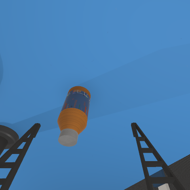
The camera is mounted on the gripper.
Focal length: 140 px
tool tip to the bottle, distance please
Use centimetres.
8.0 cm from the fingertips.
